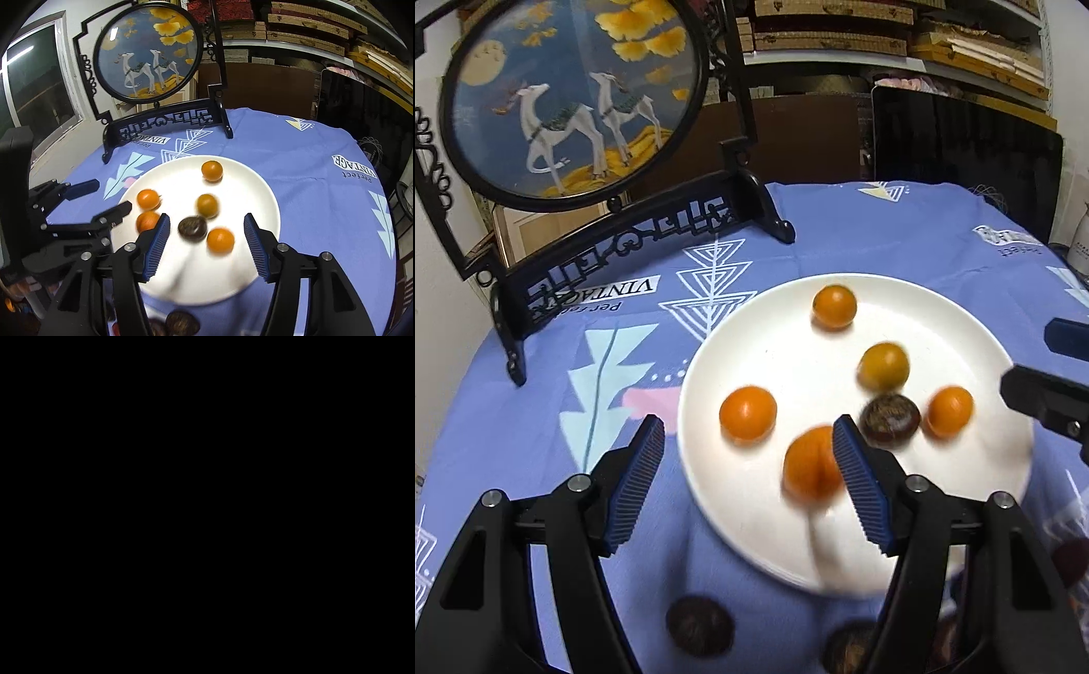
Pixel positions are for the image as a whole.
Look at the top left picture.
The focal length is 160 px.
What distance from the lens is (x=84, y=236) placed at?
0.095 metres

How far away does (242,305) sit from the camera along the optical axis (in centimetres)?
14.6

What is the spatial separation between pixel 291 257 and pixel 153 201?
0.737 ft

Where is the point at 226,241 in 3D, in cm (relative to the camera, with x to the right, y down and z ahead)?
(2.4, 8.2, 18.5)

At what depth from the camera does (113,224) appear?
0.422 ft

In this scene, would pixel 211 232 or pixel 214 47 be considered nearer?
pixel 211 232

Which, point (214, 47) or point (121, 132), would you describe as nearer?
point (214, 47)

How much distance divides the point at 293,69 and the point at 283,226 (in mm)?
987

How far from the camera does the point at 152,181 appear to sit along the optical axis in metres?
0.290

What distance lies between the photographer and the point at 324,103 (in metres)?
0.692

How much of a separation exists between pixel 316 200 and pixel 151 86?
46.3cm

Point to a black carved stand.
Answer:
(165, 121)

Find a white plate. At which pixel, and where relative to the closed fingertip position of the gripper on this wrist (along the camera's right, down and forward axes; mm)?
[258,186], offset (80, -19, 118)

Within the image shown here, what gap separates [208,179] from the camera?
0.920 feet

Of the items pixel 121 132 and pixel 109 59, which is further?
pixel 121 132

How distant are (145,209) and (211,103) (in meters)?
0.334

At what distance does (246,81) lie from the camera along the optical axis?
913 millimetres

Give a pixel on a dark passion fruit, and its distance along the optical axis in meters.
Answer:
(193, 228), 0.205 meters

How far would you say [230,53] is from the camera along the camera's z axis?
2.809 feet

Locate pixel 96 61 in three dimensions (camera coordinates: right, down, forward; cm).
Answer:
(-30.7, -31.3, 26.7)
